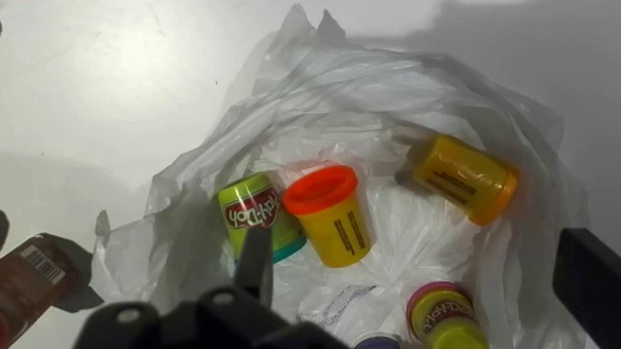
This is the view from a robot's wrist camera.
At what distance from the camera does point 487,54 appear? No need to be exact. Reply in plain English.
The camera is 0.36 metres from point 487,54.

camera to point 221,313 distance pls
No need to be exact. Reply in plain English.
Depth: 0.11 metres.

i need the depth for point 611,218
No need to be exact. Reply in plain English.
Somewhere near 0.39 metres.

Range to point 312,277? No need to be exact. Reply in plain English.
Somewhere near 0.39 metres.

Which is nearest the camera out of point 565,15 and point 398,102? Reply in plain English.
Point 398,102 is nearer the lens.

If I drew a straight line from point 480,64 to point 312,277, how long would it be? No need to be exact. Reply in plain English.
~0.19 metres

